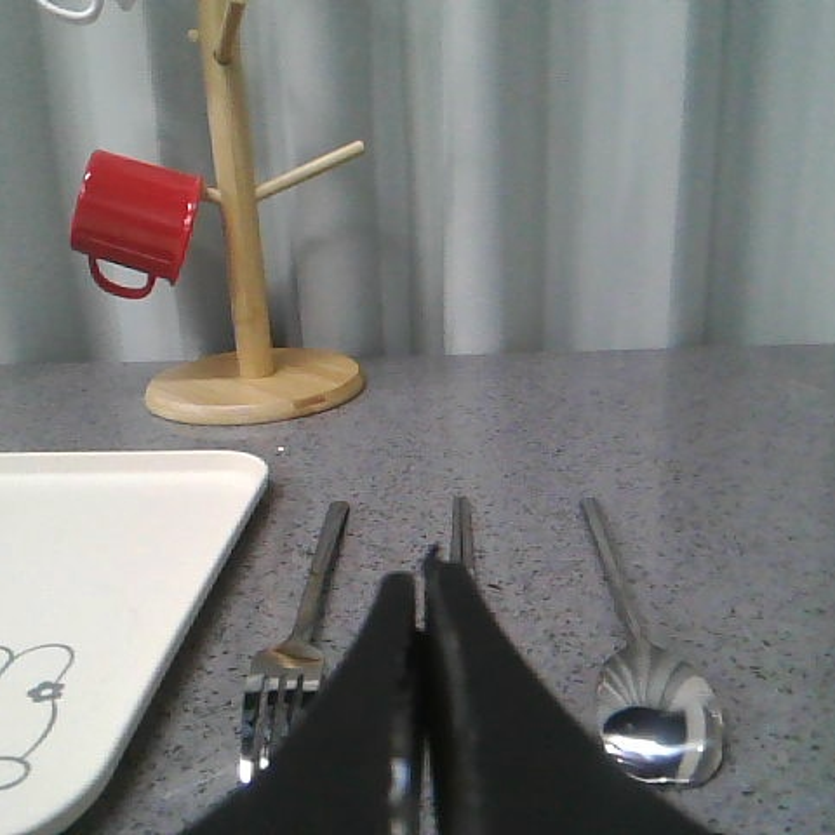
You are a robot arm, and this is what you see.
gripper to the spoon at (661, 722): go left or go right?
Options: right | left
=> right
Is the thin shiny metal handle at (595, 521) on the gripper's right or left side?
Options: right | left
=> right
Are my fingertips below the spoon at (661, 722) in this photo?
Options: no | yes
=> no
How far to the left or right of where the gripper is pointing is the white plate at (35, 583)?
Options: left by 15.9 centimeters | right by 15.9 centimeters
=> left by 15.9 centimeters
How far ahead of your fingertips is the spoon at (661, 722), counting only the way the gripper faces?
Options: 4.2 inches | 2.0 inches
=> 4.2 inches
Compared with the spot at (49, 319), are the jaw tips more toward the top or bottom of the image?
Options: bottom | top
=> bottom
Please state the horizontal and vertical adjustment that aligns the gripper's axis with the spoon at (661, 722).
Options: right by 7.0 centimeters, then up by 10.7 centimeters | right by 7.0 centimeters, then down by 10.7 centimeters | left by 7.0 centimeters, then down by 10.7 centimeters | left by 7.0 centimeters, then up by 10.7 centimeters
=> right by 7.0 centimeters, then down by 10.7 centimeters
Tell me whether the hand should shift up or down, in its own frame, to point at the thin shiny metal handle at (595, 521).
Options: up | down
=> down
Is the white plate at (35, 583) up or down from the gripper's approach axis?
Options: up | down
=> down
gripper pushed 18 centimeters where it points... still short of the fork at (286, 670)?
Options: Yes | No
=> No
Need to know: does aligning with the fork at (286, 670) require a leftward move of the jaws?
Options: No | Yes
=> Yes
